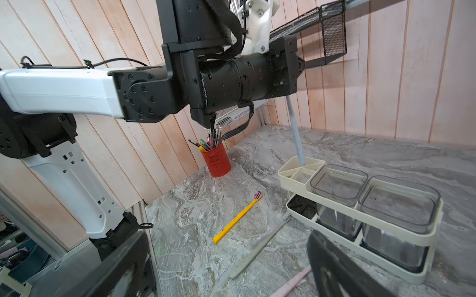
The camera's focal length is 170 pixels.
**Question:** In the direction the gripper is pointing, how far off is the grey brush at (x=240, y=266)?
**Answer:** around 14.2 cm

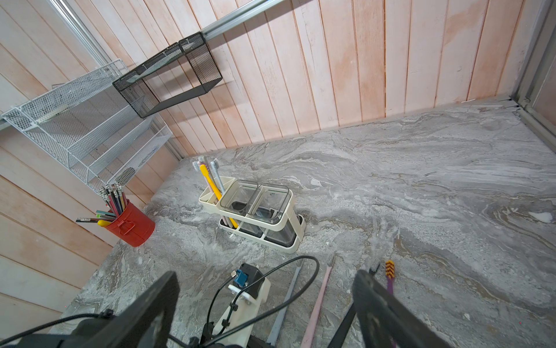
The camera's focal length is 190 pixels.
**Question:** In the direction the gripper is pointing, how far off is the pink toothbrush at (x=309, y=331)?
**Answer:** around 10.8 cm

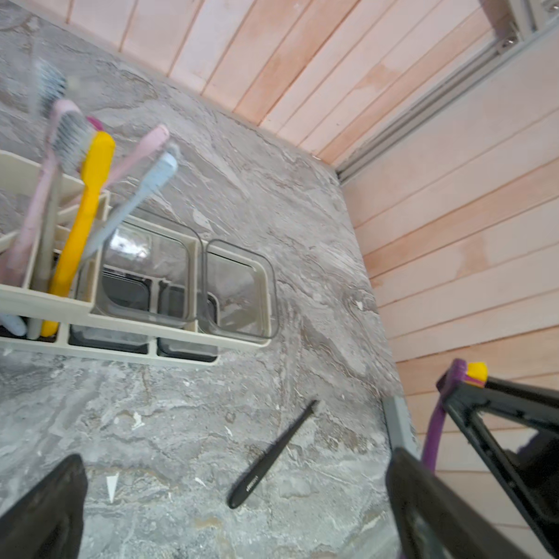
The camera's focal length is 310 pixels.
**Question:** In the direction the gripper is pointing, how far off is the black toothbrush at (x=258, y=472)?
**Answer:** around 15.1 cm

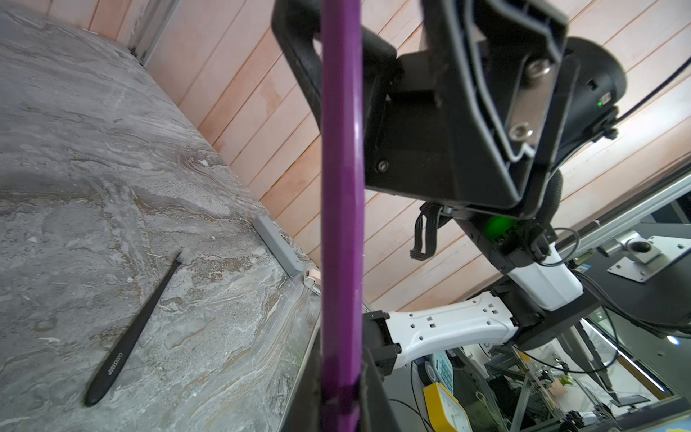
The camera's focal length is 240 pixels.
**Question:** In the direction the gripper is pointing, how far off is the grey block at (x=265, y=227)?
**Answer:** around 38.4 cm

